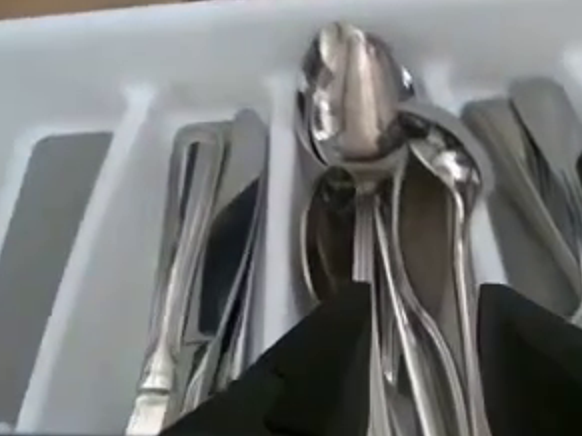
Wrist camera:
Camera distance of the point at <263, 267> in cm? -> 20.7 cm
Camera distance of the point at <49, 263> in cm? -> 23.9 cm
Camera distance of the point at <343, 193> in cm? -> 21.0 cm
